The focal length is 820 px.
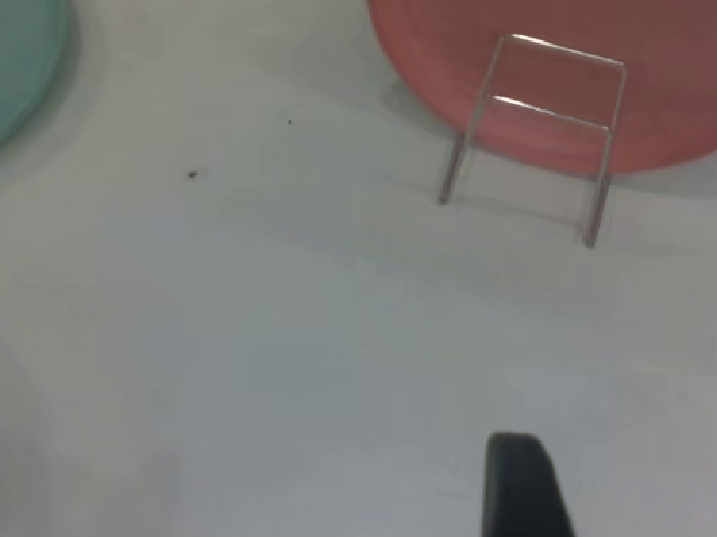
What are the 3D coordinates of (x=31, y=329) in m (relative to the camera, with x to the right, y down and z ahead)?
(-0.180, 0.034, 0.454)

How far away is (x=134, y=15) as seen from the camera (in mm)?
539

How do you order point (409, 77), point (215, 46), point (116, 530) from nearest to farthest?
point (116, 530) < point (409, 77) < point (215, 46)

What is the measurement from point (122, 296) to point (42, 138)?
12.2cm

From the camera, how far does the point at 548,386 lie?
0.42 m

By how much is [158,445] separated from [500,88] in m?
0.27

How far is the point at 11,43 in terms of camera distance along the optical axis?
20.84 inches

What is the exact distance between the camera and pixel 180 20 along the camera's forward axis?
21.06 inches

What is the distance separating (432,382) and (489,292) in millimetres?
60

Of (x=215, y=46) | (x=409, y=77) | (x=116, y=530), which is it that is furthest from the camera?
(x=215, y=46)

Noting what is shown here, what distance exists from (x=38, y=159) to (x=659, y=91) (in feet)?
1.16

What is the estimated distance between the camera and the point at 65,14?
1.761ft

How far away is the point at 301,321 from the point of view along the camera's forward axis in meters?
0.45

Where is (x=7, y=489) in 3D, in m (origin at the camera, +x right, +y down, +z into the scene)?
(-0.179, 0.113, 0.418)

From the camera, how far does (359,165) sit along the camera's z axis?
1.590 ft

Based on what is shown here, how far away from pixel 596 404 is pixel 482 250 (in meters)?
0.10

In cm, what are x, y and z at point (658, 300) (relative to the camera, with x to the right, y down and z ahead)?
(15.9, 1.7, 44.0)

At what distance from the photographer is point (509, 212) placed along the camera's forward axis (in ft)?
1.53

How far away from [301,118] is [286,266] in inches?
3.89

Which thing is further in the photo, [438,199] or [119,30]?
[119,30]

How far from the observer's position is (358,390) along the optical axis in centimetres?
42.9

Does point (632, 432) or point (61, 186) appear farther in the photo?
point (61, 186)

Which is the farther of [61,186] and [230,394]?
[61,186]
